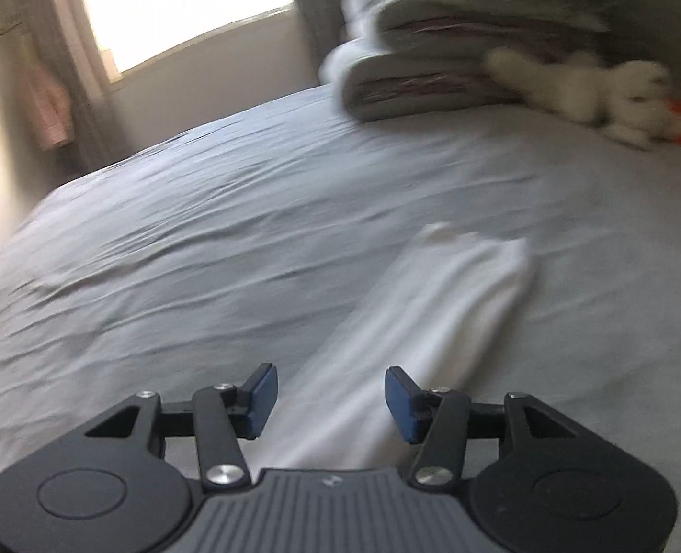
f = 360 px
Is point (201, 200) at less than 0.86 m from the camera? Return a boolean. True
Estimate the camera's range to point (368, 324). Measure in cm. 23.1 cm.
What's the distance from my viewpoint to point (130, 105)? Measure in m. 1.981 m.
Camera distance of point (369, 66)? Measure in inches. 22.5 in.
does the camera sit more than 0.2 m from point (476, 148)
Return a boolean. True
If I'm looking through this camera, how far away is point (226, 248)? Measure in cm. 36.4 cm.
